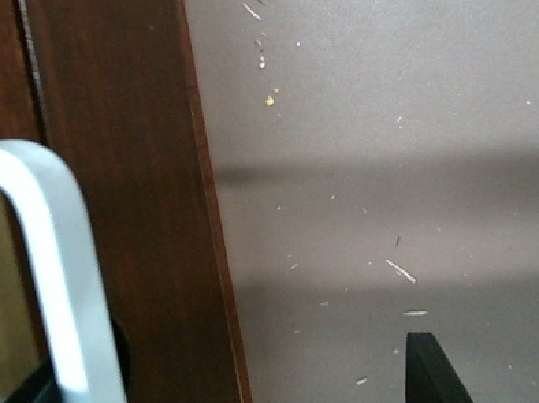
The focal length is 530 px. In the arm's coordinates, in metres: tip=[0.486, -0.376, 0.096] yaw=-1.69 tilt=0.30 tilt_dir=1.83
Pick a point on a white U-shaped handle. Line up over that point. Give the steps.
White U-shaped handle: pixel (34, 178)
Where the gripper would land: (321, 235)
Error right in the image: about -0.028 m
Error up in the image: about 0.066 m
Image right, in the arm's axes = (cos(yaw), sin(yaw)) = (cos(-1.69), sin(-1.69)) = (-0.119, -0.993)
Image up, in the arm's axes = (-sin(yaw), cos(yaw)) = (0.993, -0.119)
Move = error right * image right + error up * image up = -0.028 * (-0.119, -0.993) + 0.066 * (0.993, -0.119) = (0.069, 0.020) m
Target = tip + move = (0.486, -0.376) + (0.069, 0.020) = (0.555, -0.356) m
Distance to move = sqrt(0.069^2 + 0.020^2) = 0.072 m
Already lined up (within 0.02 m)? 0.072 >= 0.02, so no
